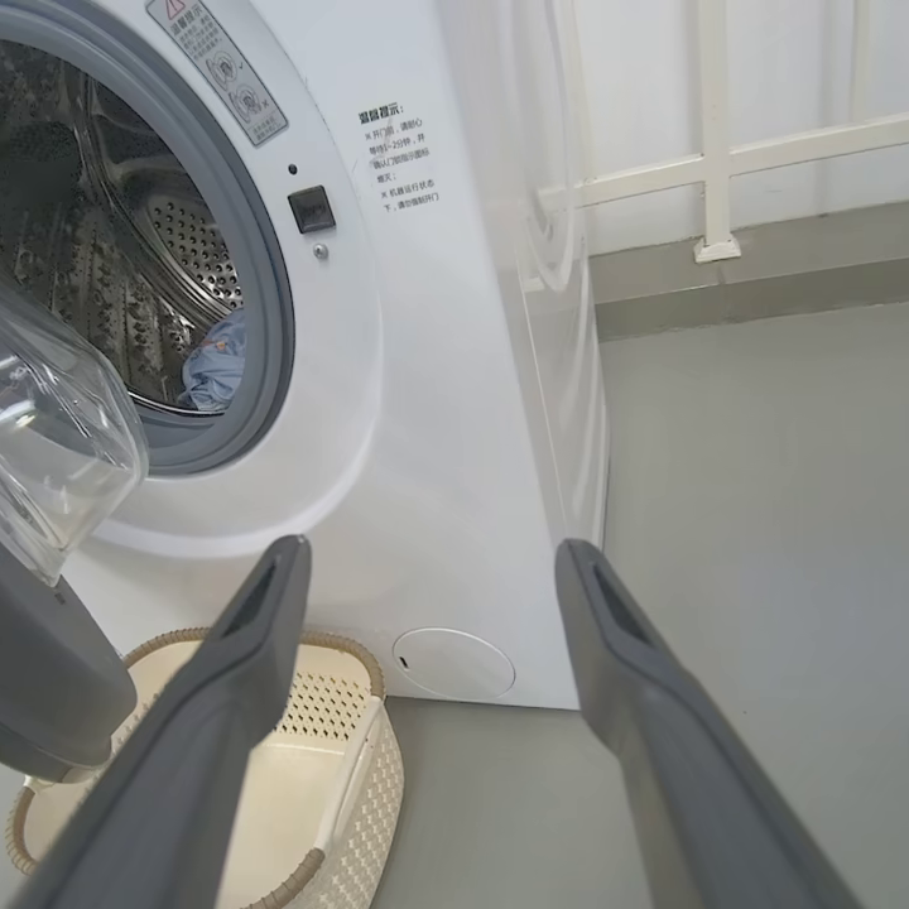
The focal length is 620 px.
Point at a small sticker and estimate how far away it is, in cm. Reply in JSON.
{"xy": [394, 130], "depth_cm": 28.2}
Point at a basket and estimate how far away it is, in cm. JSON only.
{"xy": [327, 831], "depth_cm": 35.6}
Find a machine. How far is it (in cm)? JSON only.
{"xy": [259, 178], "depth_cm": 32.9}
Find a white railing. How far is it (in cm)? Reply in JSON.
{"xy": [708, 166], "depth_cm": 94.3}
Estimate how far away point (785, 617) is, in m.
0.551
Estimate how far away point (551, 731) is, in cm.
52.8
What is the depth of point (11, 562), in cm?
21.2
